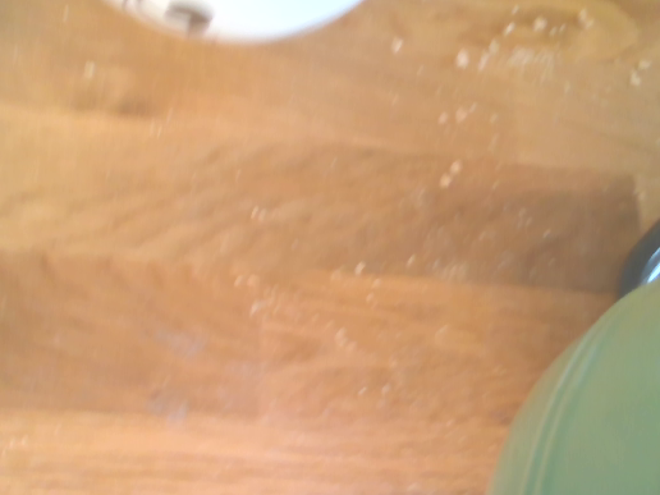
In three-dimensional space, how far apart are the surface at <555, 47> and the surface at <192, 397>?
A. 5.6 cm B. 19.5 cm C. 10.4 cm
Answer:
B. 19.5 cm
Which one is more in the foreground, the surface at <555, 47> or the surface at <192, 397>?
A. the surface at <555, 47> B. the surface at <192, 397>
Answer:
B. the surface at <192, 397>
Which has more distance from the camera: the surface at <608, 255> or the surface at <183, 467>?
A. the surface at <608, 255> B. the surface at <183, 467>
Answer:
A. the surface at <608, 255>
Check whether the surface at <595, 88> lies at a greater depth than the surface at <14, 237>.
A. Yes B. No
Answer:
A. Yes
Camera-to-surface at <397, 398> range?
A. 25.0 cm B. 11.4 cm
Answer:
A. 25.0 cm
